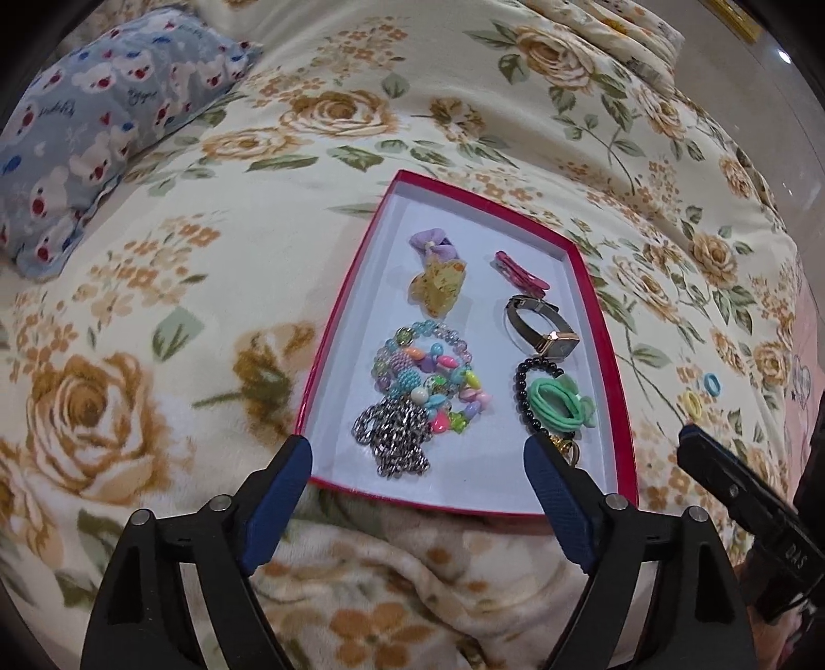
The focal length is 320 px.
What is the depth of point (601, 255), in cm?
38.0
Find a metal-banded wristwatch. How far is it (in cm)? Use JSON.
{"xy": [560, 342], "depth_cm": 22.4}
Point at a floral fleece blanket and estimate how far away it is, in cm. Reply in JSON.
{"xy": [153, 380], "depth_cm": 15.5}
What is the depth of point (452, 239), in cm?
28.3
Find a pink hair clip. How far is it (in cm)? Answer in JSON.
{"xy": [534, 287], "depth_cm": 26.9}
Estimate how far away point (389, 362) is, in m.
0.186
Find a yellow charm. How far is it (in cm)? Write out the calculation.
Pixel: (436, 287)
Edges: (422, 272), (457, 295)
Size in pixels = sqrt((457 - 422)^2 + (295 - 272)^2) = 42 px
Actual size: about 2.9 cm
Depth = focal length * actual size / size in pixels = 320 * 2.9 / 42 = 22.1 cm
